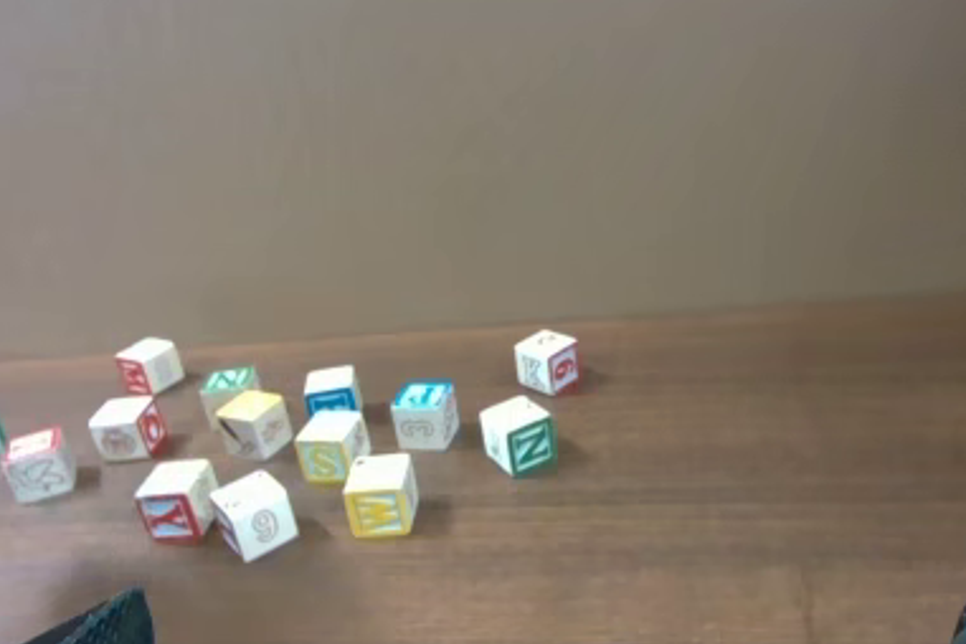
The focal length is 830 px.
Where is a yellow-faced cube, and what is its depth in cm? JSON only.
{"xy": [381, 490], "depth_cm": 40.8}
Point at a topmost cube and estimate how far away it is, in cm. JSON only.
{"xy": [548, 353], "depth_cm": 52.5}
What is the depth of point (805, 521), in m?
0.396
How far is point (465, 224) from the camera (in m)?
0.617
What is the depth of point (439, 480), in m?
0.460
